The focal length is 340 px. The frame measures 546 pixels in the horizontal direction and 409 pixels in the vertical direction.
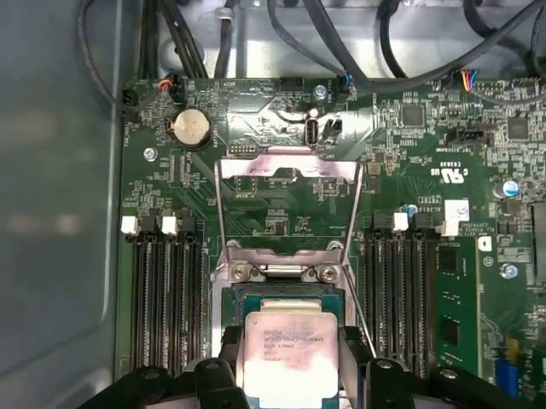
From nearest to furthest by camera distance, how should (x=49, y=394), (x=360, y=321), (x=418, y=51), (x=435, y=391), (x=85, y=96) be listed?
(x=435, y=391), (x=49, y=394), (x=85, y=96), (x=360, y=321), (x=418, y=51)

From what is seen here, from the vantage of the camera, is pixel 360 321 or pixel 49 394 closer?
pixel 49 394

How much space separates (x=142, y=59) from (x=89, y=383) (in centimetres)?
18.2

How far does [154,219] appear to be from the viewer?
170 millimetres

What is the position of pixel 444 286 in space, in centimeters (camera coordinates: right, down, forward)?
(8.5, 3.9, 16.5)

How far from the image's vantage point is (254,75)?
20.5 cm

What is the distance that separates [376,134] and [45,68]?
15.7 centimetres

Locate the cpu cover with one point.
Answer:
(286,164)

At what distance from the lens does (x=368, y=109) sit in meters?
0.189

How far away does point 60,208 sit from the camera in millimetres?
139

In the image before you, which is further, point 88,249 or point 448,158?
point 448,158

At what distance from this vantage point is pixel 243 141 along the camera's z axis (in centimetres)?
18.8

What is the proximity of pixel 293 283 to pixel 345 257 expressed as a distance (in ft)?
0.104

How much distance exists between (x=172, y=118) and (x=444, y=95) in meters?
0.152

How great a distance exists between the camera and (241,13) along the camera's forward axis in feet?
0.684

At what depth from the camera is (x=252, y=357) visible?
15.6cm

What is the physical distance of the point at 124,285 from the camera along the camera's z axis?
0.181 meters

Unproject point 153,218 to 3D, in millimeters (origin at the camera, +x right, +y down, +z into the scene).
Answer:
(-59, 5, 170)
